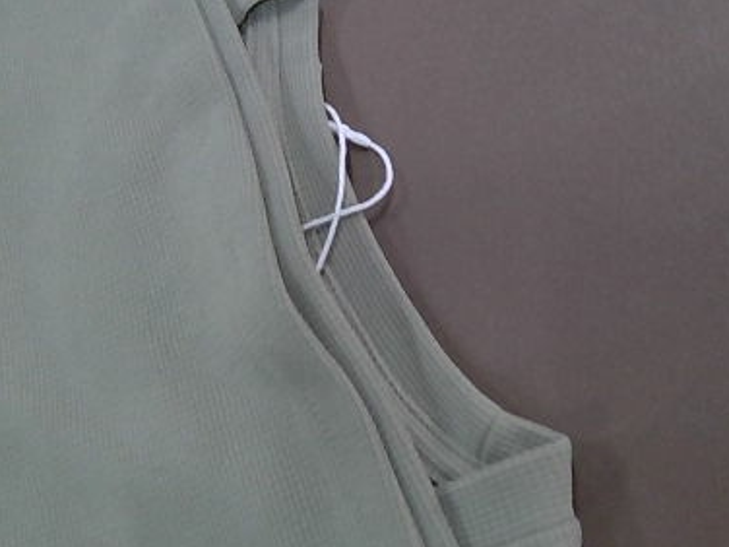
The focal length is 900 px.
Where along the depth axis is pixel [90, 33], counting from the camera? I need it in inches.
12.3in
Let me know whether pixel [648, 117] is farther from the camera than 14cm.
yes
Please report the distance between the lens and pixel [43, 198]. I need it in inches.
12.0in
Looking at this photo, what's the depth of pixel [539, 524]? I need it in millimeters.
215mm
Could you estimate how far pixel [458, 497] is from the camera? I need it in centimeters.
22.6cm
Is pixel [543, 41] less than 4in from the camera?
no
